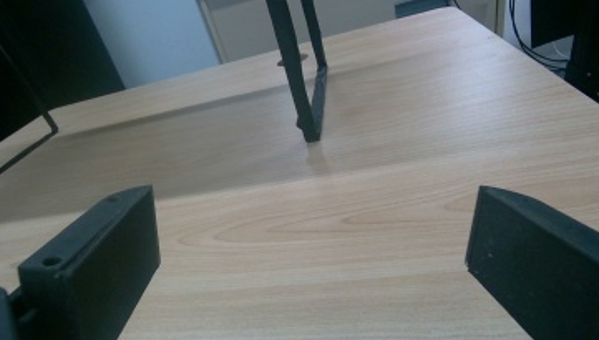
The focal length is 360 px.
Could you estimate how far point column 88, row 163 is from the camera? roughly 39.6 centimeters
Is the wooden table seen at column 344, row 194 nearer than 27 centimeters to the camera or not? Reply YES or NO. YES
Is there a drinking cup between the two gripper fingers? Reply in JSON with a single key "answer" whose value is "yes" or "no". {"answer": "no"}
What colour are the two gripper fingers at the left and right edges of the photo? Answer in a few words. Black or dark grey
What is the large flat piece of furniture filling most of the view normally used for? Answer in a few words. Working at or putting things on
